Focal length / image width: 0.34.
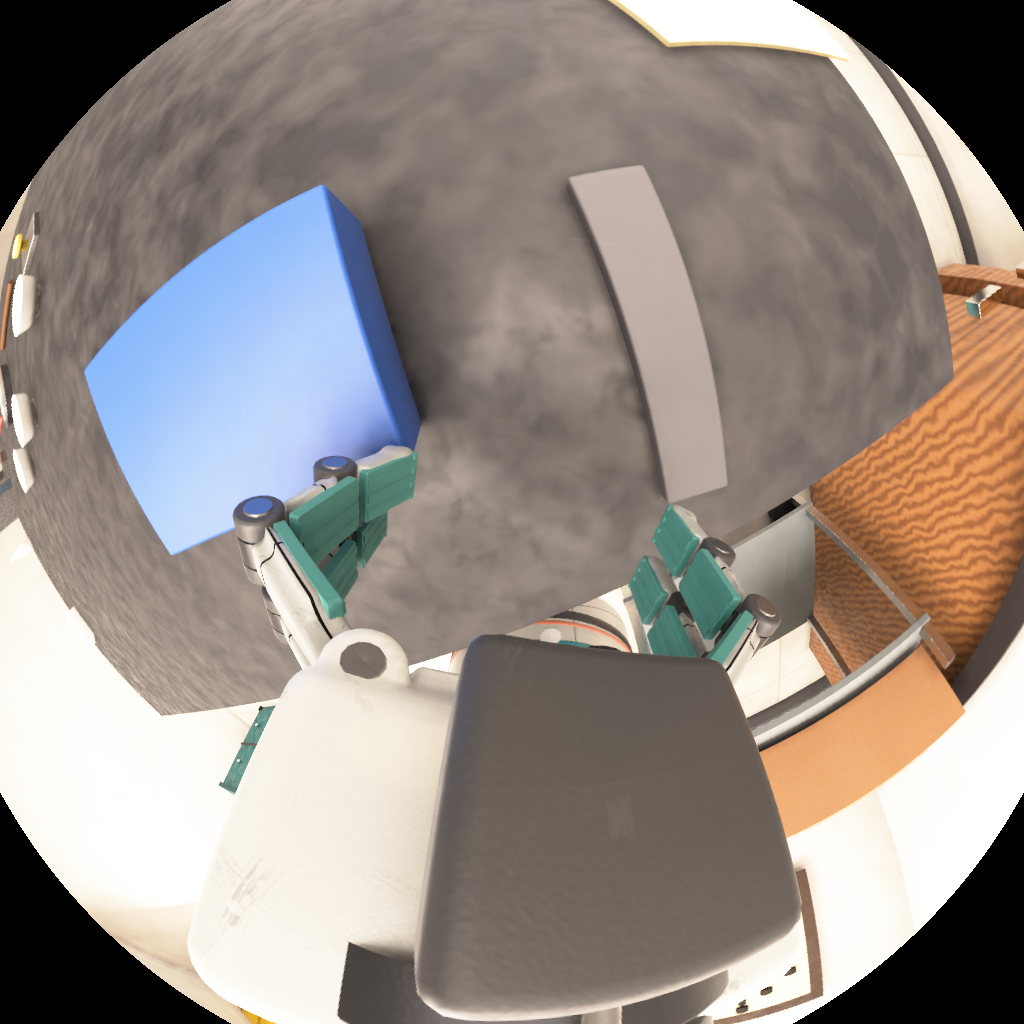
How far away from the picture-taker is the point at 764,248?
0.121m

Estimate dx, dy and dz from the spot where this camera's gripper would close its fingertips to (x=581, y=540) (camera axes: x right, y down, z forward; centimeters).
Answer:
(3.8, 1.4, 6.6)

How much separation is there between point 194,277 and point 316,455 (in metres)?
0.097

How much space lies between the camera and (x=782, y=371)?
154 mm

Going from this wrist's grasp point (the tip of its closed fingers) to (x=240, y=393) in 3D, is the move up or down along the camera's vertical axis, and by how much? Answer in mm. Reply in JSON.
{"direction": "up", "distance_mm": 51}

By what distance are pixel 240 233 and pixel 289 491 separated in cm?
11.1

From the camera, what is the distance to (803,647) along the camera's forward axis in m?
1.372

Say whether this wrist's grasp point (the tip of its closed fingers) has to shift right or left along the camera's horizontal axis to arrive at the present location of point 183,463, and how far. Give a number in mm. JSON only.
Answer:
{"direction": "left", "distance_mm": 157}

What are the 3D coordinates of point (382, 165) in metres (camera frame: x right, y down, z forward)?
(-0.069, -0.186, 0.113)

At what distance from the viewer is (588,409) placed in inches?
6.97

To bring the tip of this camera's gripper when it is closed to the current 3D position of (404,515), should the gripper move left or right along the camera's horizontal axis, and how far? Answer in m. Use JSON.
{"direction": "left", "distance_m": 0.072}

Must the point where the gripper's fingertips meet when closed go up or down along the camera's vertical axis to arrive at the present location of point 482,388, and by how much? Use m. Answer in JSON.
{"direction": "up", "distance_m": 0.068}

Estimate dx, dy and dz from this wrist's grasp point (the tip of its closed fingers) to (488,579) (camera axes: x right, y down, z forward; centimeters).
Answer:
(-2.1, 4.2, 8.4)

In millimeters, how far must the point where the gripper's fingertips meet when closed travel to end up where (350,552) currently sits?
72

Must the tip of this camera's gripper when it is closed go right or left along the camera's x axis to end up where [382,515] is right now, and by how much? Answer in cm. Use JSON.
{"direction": "left", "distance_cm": 6.0}

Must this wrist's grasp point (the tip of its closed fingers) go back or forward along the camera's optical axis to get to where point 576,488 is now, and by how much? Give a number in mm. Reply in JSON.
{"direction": "forward", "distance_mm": 49}

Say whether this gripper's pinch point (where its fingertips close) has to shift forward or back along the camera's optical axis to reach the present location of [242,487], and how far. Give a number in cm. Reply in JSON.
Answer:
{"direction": "back", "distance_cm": 2.6}

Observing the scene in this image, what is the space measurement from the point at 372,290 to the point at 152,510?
0.531 feet

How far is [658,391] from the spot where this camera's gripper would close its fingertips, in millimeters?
92

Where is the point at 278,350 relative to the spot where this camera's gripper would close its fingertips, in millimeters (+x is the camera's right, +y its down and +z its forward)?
(-92, -64, -49)
